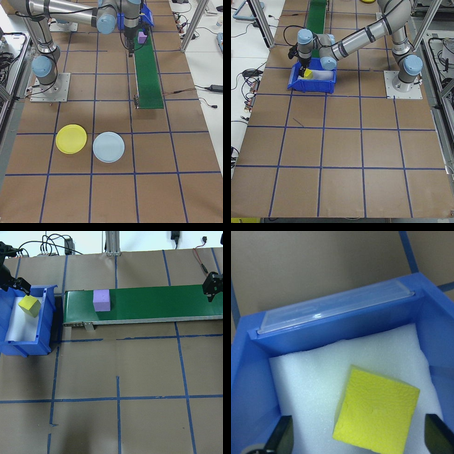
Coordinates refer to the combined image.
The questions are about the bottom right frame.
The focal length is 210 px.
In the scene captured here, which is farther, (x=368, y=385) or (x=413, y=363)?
(x=413, y=363)

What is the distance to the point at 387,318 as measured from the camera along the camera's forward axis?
0.761 feet

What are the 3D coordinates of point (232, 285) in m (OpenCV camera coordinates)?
(-0.141, -0.073, 0.275)

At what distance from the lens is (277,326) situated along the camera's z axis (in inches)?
8.33

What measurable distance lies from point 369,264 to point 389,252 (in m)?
0.029

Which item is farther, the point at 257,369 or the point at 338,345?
the point at 338,345

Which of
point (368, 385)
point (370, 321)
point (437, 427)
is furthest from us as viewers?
point (370, 321)

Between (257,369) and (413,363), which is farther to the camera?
(413,363)

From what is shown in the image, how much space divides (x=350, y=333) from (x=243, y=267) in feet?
0.545

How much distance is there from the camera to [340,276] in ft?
0.901

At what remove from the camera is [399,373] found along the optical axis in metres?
0.246

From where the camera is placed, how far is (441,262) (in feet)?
0.900

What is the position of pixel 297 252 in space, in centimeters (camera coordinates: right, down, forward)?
(-5.8, -11.6, 27.8)

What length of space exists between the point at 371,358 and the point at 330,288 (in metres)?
0.102

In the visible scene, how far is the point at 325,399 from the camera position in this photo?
245 millimetres

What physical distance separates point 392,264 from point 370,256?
31 millimetres

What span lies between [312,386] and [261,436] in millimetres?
75

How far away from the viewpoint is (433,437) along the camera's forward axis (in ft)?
0.420

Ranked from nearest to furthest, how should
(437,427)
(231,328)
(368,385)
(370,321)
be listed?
(437,427) → (368,385) → (370,321) → (231,328)

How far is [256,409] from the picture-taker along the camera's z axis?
0.628ft

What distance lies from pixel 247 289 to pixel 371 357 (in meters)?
0.180

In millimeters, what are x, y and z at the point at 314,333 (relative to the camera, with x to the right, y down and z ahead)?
(-29, -9, 227)

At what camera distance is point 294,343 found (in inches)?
9.23
